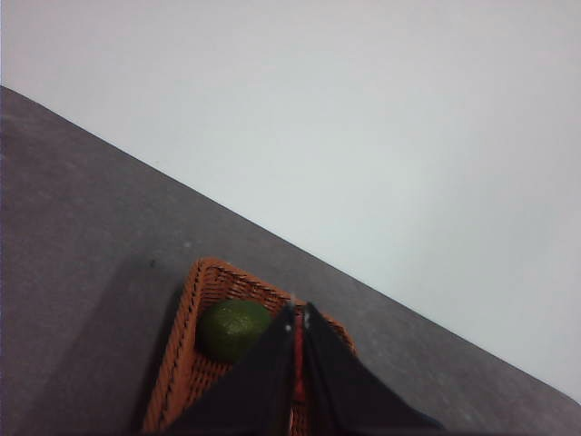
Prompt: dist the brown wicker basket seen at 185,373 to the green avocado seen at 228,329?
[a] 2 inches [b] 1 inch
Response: a

